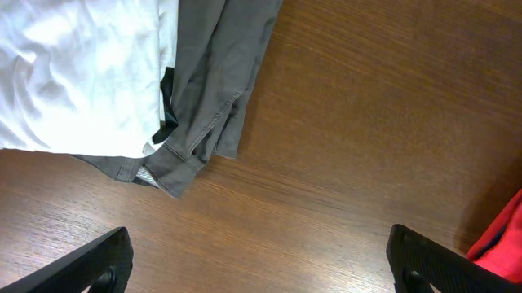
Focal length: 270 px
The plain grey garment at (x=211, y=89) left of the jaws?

Yes

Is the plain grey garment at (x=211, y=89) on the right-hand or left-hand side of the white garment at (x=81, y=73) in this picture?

Right

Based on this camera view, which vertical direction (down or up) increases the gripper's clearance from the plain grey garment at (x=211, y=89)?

Down

